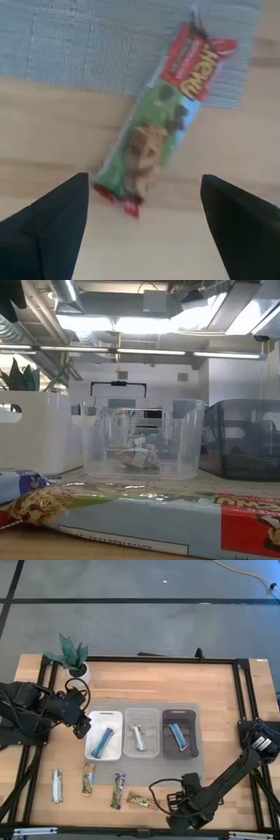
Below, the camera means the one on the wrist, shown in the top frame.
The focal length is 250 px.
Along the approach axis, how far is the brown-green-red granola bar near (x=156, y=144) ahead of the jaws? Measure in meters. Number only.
0.037
